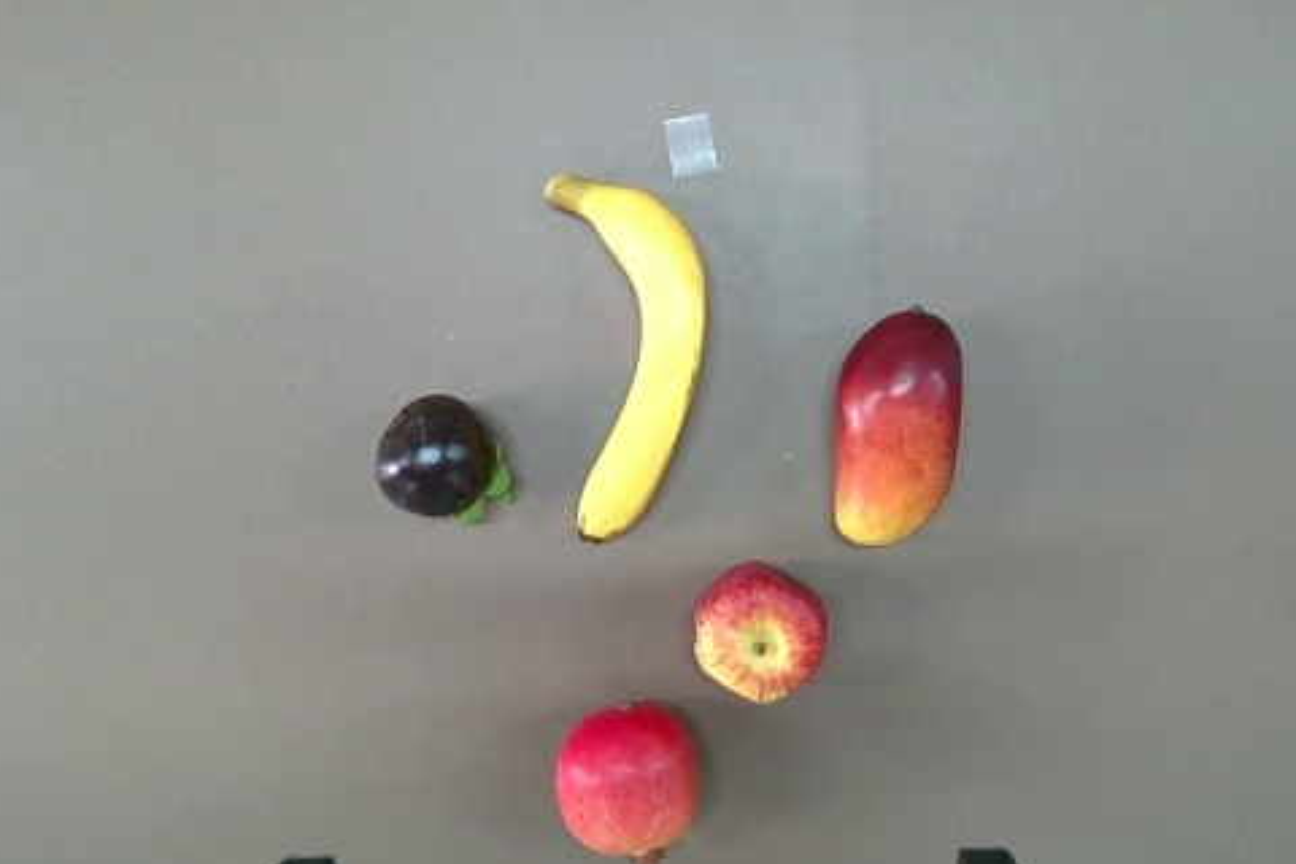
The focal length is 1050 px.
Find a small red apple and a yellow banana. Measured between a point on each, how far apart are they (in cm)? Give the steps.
Small red apple: pixel (760, 635), depth ≈ 52.3 cm
Yellow banana: pixel (646, 349), depth ≈ 53.4 cm
Gap across the image ≈ 15.5 cm
Depth gap = 53.4 - 52.3 = 1.1 cm
Straight-line distance = √(gap across the image² + depth gap²) = √(15.5² + 1.1²) = 15.5 cm
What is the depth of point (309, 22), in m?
0.539
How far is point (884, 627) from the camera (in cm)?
58.5
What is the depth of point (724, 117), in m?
0.546
